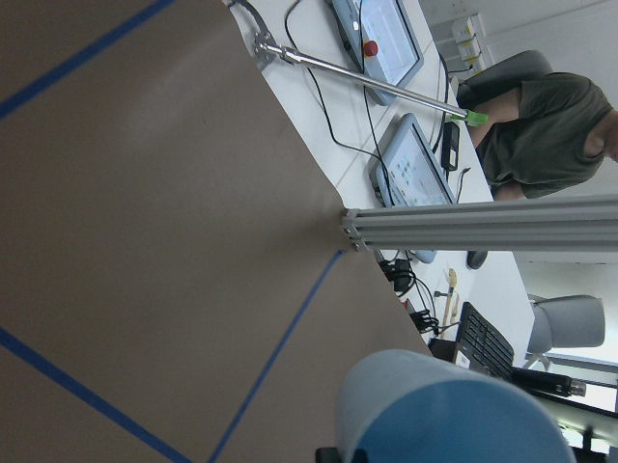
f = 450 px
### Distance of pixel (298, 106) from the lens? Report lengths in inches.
30 inches.

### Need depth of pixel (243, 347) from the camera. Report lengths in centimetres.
53 centimetres.

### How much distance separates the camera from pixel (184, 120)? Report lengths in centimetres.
48 centimetres.

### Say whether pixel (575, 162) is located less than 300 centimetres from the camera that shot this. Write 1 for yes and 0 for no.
1

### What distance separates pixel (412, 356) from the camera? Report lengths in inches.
8 inches.

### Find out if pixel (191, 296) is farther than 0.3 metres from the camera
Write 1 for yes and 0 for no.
1

